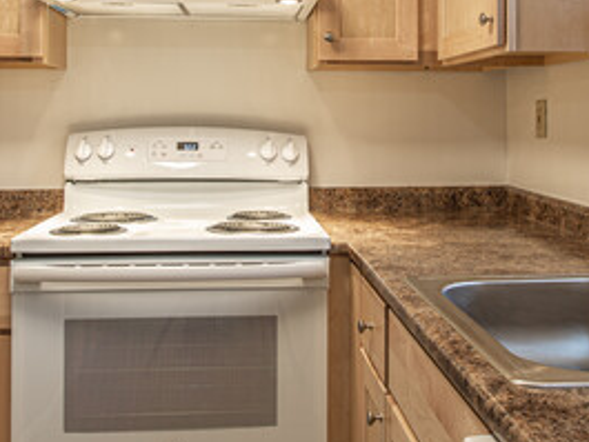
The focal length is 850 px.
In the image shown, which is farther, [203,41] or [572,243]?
[203,41]

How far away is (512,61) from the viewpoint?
235 centimetres

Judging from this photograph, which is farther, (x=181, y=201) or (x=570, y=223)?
(x=181, y=201)

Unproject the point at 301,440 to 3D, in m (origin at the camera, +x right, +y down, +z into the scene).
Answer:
(0.02, 0.53, 2.12)

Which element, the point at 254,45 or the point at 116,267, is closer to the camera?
the point at 116,267

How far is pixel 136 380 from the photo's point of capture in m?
2.09

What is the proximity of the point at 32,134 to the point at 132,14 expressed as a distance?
19.7 inches

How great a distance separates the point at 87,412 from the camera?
2093 millimetres

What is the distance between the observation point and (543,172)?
2423 mm

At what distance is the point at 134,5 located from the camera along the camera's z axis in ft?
7.49

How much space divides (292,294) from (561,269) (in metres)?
0.67

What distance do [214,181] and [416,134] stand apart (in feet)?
2.21

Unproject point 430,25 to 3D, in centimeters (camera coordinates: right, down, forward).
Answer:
(39, -56, 238)

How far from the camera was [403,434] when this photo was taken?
1.52 metres

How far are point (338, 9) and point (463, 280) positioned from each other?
3.45ft

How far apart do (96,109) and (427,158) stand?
1.06 m

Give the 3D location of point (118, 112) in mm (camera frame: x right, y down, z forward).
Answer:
(-543, -342, 2639)

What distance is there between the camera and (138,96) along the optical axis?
2.64 m

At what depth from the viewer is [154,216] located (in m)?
2.47

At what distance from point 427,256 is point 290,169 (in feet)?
2.75

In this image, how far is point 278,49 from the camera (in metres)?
2.64
